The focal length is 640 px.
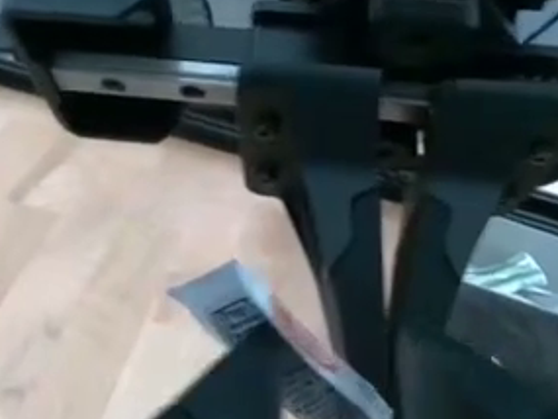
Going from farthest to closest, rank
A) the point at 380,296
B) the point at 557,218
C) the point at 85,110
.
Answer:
the point at 557,218, the point at 85,110, the point at 380,296

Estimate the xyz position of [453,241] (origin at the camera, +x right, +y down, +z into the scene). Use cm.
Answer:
(3.7, 0.7, 13.6)

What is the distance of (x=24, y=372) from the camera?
0.380 m

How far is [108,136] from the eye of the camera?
0.611 feet

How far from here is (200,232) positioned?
52.1 cm

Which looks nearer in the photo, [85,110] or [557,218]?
[85,110]

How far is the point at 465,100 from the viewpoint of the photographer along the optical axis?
0.440 ft

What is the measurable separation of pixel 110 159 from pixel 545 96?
0.481 meters

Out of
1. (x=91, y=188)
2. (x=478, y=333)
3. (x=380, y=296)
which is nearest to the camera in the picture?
(x=380, y=296)

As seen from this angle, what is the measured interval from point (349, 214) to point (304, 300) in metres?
0.358

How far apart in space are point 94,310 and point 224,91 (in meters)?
0.310

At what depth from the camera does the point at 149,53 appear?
0.157 metres

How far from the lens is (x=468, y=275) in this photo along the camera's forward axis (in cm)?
50.6

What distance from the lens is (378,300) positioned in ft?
0.434

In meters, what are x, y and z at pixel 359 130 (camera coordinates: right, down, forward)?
(0.017, -0.017, 0.137)

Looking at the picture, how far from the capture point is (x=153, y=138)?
0.188m

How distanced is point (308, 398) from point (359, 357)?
22 millimetres

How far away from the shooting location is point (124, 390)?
0.388 m

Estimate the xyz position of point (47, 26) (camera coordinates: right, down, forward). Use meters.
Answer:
(-0.054, -0.043, 0.149)

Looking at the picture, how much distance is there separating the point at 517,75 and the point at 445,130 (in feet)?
0.100

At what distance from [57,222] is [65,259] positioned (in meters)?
0.043

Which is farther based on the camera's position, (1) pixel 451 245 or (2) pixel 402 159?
(2) pixel 402 159
